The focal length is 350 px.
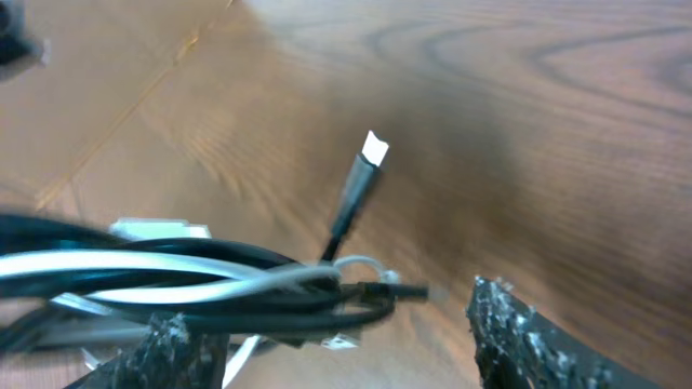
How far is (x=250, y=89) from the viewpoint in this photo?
0.526 metres

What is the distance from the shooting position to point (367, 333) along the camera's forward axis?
247 mm

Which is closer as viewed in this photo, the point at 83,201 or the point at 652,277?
the point at 652,277

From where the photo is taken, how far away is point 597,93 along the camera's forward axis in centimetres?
25.6

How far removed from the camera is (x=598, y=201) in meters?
0.219

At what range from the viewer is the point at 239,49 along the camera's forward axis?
0.630 metres

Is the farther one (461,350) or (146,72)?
(146,72)

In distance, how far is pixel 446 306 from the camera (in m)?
0.231

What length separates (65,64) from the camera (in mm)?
659

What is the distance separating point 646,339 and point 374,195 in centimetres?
19.6

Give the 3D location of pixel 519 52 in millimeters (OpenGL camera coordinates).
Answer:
(158, 126, -312)

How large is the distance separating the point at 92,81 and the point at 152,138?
22.6cm

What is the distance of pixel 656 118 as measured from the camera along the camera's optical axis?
8.96 inches

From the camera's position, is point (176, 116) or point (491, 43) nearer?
point (491, 43)

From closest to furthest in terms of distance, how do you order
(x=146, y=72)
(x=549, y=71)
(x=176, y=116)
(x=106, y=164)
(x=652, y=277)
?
1. (x=652, y=277)
2. (x=549, y=71)
3. (x=176, y=116)
4. (x=106, y=164)
5. (x=146, y=72)

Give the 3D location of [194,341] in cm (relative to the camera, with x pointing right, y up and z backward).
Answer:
(-3.0, -3.0, -6.9)

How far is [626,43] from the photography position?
265 mm

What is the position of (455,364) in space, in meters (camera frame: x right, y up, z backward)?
(0.068, -0.104, -0.211)

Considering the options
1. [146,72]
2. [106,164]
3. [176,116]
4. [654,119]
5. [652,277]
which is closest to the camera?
[652,277]

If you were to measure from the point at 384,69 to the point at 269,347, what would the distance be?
304 millimetres

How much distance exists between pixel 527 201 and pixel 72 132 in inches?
32.53

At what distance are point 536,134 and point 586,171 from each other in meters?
0.046

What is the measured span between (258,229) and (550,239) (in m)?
0.256
